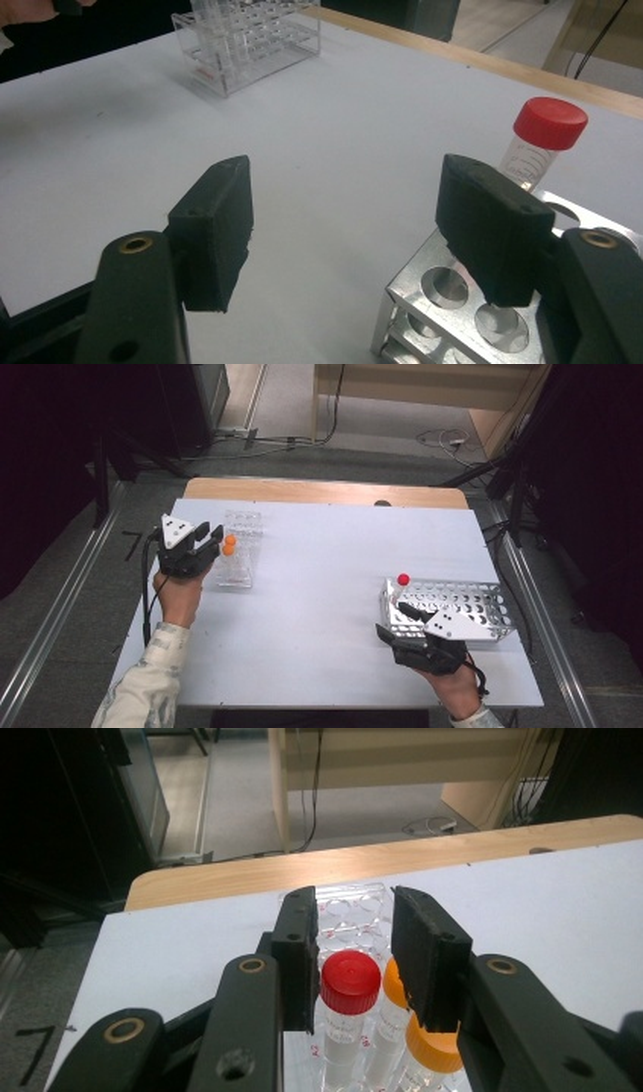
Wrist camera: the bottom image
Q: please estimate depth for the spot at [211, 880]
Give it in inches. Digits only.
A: 15.7
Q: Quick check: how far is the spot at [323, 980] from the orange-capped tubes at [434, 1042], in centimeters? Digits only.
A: 3.4
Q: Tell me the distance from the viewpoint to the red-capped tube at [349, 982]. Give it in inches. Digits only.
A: 3.7
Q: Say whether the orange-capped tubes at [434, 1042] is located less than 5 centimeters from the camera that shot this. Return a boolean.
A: false
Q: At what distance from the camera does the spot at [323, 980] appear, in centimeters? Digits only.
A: 9.6
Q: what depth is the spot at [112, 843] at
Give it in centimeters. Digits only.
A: 115.0
